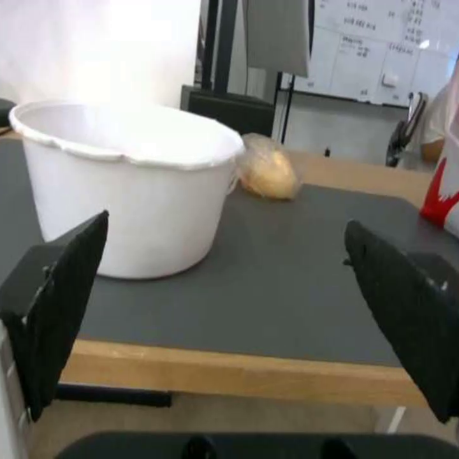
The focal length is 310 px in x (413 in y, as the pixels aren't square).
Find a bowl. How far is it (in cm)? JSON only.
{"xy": [132, 185], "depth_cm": 23.9}
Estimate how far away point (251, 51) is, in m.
2.037
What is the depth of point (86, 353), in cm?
22.4
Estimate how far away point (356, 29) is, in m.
2.698
